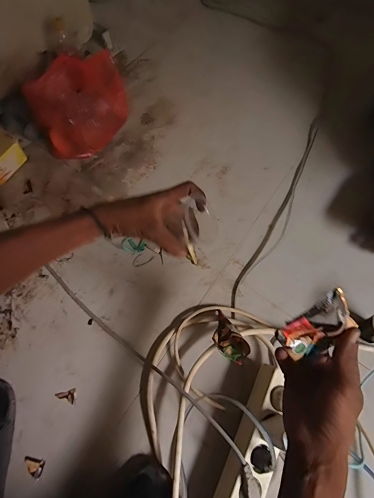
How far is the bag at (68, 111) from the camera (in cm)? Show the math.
Endpoints: (57, 56), (103, 149)
True size ≈ 25.6 cm
Size in the image = √((103 - 57)² + (149 - 56)²) = 104 px
Focal length ≈ 310 px
Distance from the camera = focal length · true size / size in the image = 310 · 25.6 / 104 = 76.3 cm
